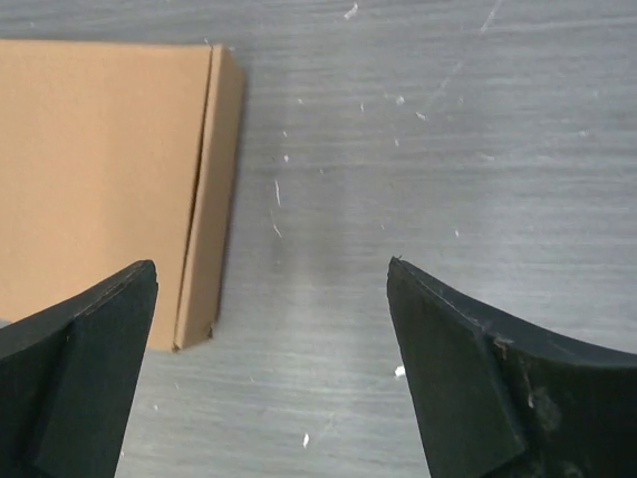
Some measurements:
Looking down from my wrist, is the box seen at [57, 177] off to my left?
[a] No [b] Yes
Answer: [b]
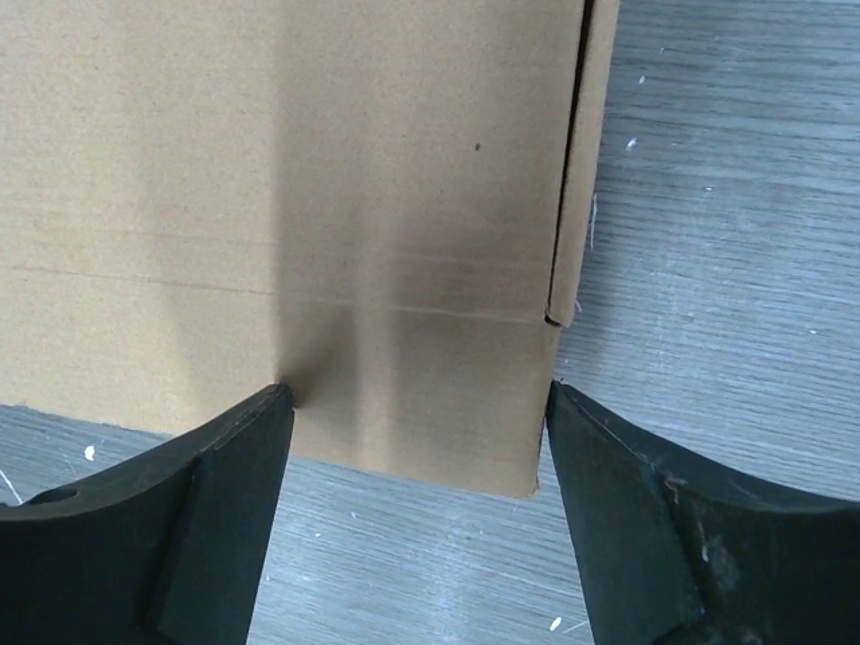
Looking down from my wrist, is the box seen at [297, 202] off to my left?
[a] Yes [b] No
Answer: [a]
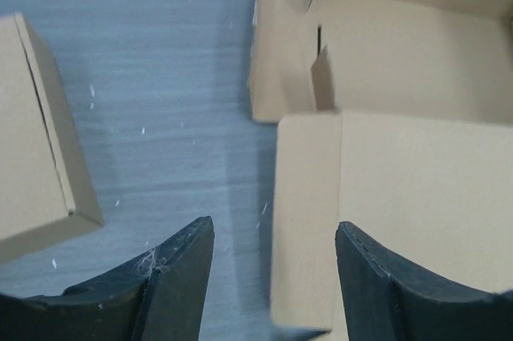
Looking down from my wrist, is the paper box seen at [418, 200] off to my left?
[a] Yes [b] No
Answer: [b]
